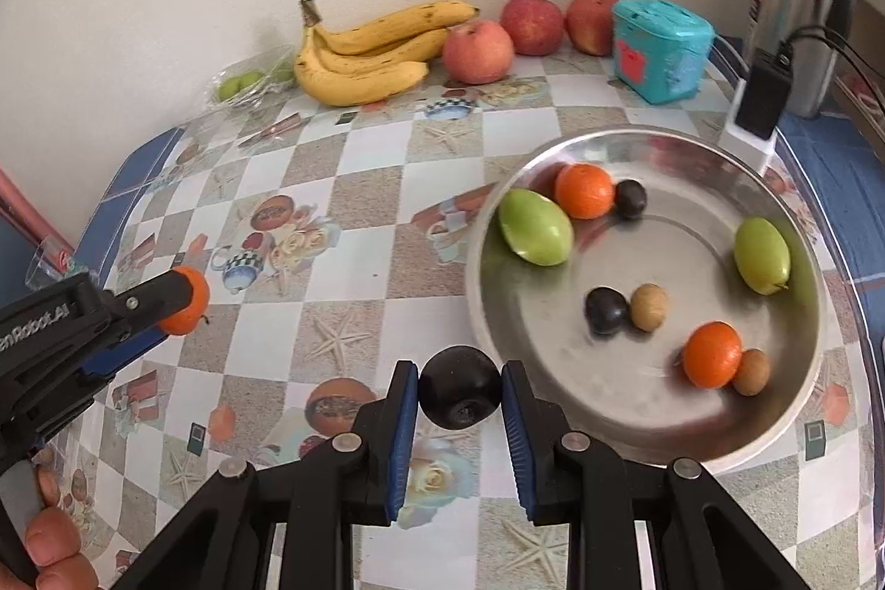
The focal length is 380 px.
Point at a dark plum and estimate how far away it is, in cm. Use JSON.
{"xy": [460, 388], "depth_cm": 11.3}
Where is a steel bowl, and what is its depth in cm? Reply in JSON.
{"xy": [641, 443], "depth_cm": 16.8}
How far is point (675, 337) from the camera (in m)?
0.197
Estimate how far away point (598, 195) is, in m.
0.224
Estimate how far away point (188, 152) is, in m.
0.453
